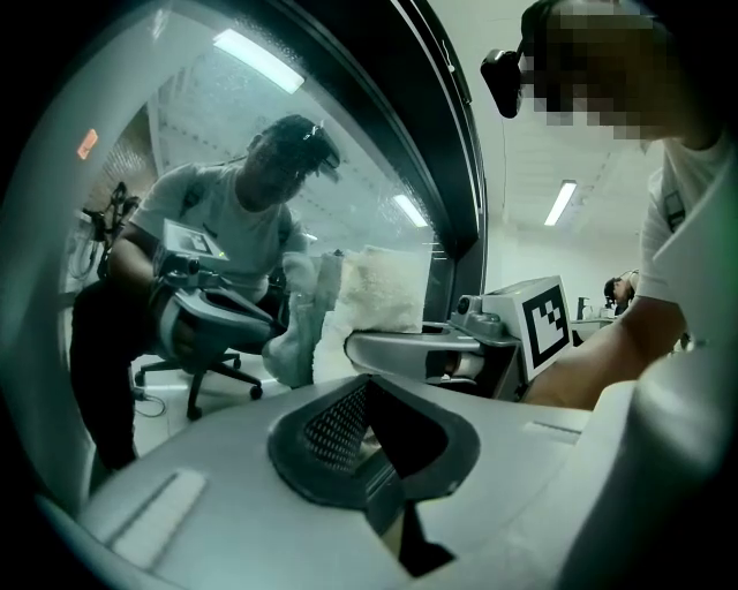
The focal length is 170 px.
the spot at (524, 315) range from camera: 9.9 centimetres
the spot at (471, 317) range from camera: 14.5 centimetres
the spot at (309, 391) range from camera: 6.6 centimetres
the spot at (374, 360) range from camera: 12.3 centimetres
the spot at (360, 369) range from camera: 12.4 centimetres
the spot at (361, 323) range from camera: 12.7 centimetres
